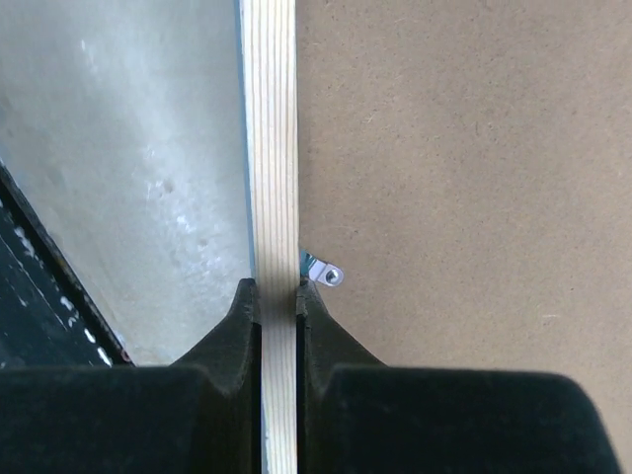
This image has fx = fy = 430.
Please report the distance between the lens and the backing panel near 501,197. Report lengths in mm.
202 millimetres.
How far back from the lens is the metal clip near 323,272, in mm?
204 millimetres.
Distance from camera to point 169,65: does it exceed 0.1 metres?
Yes.
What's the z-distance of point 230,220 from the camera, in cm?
19.7 centimetres.
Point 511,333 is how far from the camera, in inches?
8.9 inches.
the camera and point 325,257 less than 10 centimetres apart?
No.
